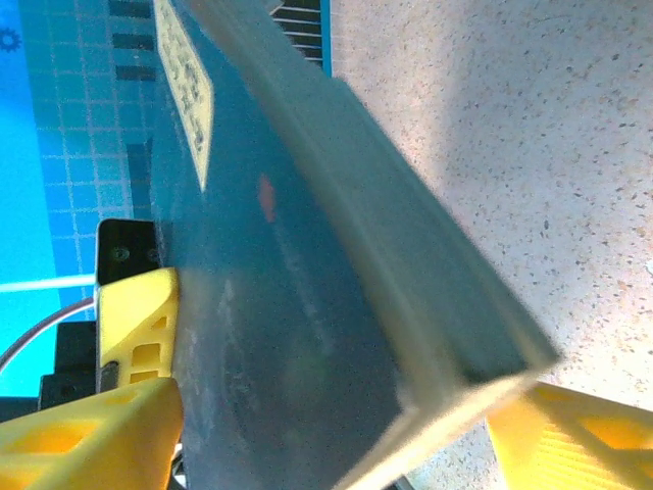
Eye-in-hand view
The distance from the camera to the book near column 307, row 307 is 2.0in.
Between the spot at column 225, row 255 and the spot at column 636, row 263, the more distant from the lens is the spot at column 636, row 263.
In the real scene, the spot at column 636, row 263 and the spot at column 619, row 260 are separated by 0.3in, point to point.
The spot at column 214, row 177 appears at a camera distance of 3.4in.
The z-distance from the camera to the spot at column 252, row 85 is 2.5in.
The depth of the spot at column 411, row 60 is 14.5in.
